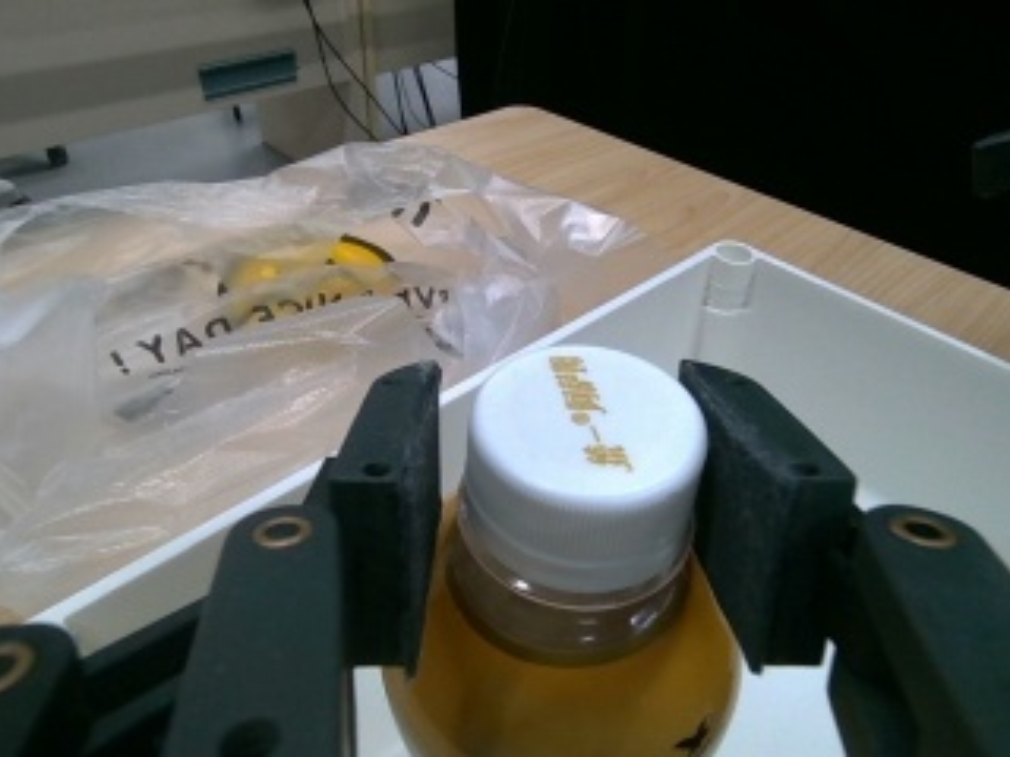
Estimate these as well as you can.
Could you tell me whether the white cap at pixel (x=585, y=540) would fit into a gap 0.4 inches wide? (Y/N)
N
